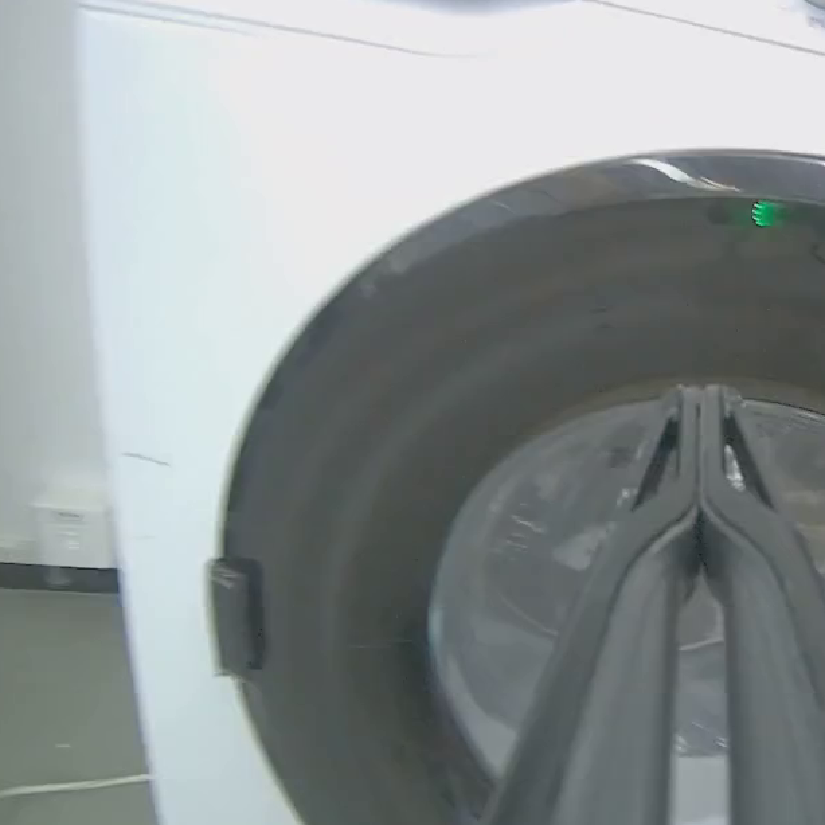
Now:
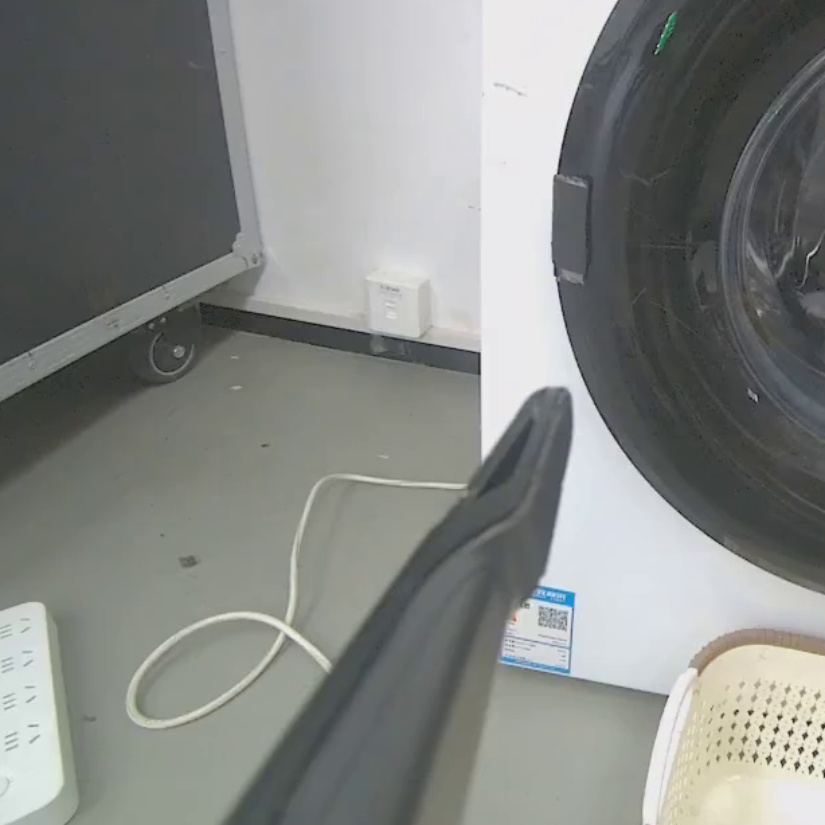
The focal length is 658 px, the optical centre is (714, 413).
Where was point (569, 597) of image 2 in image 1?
out of view
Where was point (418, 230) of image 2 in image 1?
[103, 437]
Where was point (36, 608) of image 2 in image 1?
out of view
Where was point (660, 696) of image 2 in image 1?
out of view
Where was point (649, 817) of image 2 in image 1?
out of view
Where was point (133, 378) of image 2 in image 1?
out of view
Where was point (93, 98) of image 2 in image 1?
out of view
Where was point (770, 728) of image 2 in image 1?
out of view
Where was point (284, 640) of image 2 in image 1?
out of view
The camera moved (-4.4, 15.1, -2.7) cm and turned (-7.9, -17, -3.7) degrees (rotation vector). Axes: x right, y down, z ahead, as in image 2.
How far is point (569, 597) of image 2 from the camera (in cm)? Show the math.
Same point in image 1: out of view, so can't triangulate
Estimated depth: about 56.4 cm
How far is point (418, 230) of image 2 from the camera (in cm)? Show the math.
Same point in image 1: (103, 437)
Lens distortion: too large to triangulate
Estimated depth: about 101.8 cm
